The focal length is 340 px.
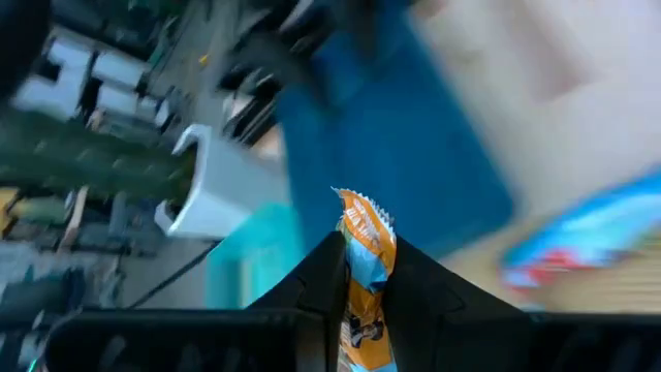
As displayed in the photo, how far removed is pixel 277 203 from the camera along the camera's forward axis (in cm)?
40.7

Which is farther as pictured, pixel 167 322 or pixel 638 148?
pixel 638 148

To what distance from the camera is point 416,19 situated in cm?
35.9

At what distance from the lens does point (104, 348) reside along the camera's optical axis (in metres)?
0.035

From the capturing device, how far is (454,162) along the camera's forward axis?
0.951 feet

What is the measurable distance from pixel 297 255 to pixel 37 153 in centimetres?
28.0

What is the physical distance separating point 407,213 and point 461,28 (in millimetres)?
182

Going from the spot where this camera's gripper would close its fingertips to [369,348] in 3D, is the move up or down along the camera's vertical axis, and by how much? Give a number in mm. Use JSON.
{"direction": "down", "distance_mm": 25}

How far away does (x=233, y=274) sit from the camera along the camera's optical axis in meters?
0.506

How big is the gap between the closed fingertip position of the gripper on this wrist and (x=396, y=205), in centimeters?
22.4

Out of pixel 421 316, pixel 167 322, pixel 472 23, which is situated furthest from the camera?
pixel 472 23

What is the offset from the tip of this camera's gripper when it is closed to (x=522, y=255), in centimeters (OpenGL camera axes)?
(12.0, -2.6, -11.9)

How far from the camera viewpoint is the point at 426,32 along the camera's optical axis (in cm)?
34.5

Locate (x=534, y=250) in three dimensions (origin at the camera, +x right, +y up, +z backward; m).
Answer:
(0.133, -0.040, -0.219)

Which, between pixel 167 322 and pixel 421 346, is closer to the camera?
pixel 167 322

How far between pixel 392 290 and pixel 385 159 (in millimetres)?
275

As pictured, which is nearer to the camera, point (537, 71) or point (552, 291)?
point (552, 291)

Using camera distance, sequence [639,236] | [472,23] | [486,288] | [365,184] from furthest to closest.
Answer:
[365,184]
[472,23]
[486,288]
[639,236]

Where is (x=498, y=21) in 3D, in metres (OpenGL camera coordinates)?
(0.143, 0.146, -0.287)

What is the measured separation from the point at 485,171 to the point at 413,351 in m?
0.228

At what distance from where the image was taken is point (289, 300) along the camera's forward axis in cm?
6.2

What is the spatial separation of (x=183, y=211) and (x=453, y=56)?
33.2 centimetres

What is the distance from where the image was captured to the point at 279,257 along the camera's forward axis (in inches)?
17.99

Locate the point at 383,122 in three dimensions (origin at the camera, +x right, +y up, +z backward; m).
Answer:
(0.055, 0.073, -0.364)

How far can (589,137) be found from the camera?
220 millimetres

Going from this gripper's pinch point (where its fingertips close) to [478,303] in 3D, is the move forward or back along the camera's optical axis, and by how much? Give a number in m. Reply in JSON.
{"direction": "back", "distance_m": 0.048}

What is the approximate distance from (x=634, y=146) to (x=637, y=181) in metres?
0.024
